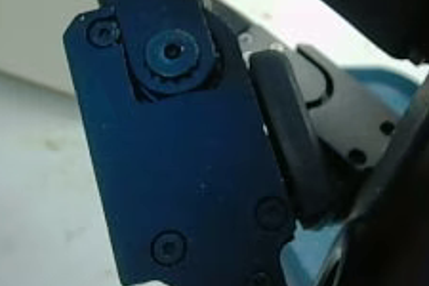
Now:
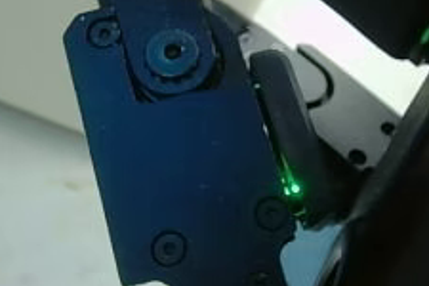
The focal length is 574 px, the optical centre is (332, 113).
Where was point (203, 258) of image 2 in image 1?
on the gripper
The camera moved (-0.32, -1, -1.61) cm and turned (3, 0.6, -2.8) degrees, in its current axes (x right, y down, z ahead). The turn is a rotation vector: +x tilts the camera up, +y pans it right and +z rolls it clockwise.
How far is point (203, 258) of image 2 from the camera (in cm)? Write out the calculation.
In image 1: it moves with the camera, so can't triangulate
Depth by eye ≈ 7.0 cm
